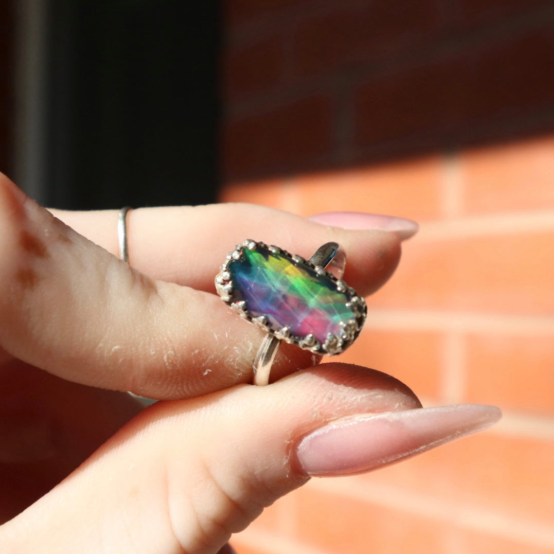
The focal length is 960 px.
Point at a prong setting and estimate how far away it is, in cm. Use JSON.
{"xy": [283, 328], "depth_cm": 12.2}
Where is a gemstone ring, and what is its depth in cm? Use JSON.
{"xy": [292, 299], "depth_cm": 12.3}
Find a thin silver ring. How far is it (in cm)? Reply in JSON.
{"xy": [123, 234], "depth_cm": 15.0}
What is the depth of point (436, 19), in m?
0.184
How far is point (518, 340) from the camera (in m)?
0.176
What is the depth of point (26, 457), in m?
0.148
